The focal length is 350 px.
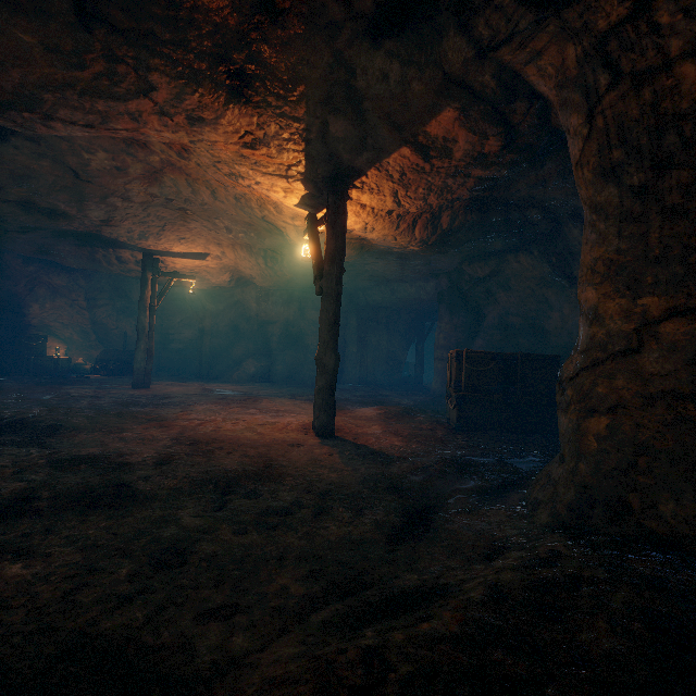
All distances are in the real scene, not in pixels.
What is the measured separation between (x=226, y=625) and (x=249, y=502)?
152cm

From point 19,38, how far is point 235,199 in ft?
16.7

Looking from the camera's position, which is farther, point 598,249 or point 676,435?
point 598,249

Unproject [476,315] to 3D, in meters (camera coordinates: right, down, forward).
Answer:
(5.33, -1.33, 14.39)

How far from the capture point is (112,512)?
2879mm

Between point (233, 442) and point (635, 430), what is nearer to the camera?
point (635, 430)

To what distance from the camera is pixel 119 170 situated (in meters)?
7.71

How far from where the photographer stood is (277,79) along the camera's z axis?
456 centimetres

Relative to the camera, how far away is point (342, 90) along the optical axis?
4.75 meters

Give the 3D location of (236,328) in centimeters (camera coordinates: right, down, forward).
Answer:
(-636, -109, 1986)

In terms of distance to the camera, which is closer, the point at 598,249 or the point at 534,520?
the point at 534,520

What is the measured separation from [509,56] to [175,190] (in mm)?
7996

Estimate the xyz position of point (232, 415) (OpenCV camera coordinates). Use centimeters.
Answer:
(-248, 145, 745)

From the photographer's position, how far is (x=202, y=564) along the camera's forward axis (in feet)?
7.44

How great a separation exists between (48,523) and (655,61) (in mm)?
6106

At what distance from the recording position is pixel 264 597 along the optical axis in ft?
6.48

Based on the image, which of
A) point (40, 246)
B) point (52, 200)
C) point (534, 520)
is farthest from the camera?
point (40, 246)

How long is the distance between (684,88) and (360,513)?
4430 mm

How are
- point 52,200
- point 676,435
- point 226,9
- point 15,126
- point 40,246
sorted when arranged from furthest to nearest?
point 40,246
point 52,200
point 15,126
point 226,9
point 676,435

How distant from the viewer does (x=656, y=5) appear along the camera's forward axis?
2773mm

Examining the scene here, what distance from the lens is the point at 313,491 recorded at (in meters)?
3.60

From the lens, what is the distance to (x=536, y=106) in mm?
4590

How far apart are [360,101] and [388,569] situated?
5.58m
